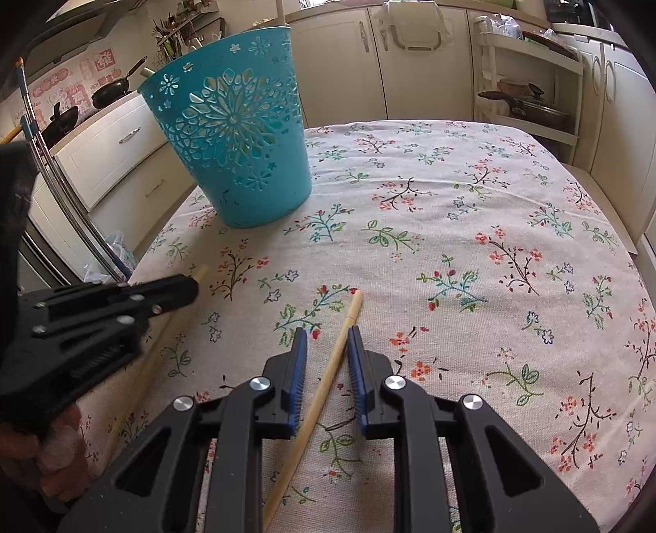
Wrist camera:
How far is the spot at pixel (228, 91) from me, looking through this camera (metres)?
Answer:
0.121 meters
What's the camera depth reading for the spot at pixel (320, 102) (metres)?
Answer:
0.919 meters
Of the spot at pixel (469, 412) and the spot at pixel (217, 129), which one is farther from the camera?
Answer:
the spot at pixel (217, 129)
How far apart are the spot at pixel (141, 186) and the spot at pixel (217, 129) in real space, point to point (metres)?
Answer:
1.233 meters
